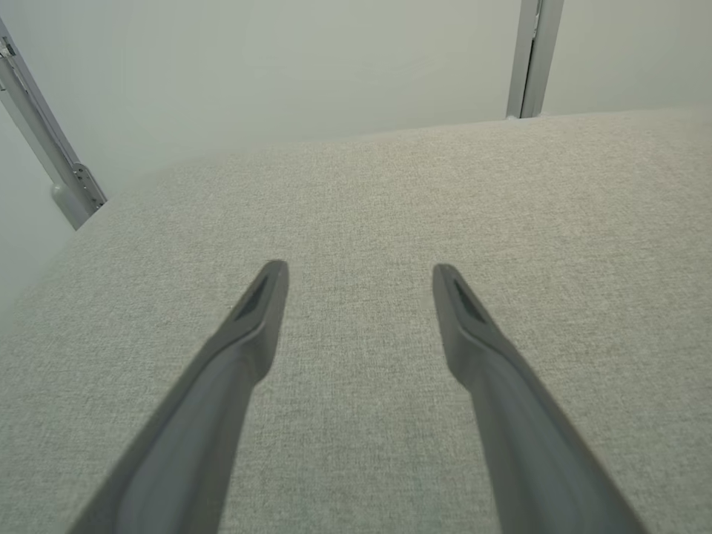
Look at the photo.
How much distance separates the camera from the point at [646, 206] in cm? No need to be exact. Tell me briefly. Estimated at 25 centimeters.
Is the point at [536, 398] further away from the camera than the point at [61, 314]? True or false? false
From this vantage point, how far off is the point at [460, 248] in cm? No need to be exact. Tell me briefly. Around 24 centimeters.
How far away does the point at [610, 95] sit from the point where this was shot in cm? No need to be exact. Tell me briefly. Approximately 73 centimeters.
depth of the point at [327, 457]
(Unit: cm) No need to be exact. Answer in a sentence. That's 16 centimeters.
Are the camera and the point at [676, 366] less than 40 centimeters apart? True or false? true
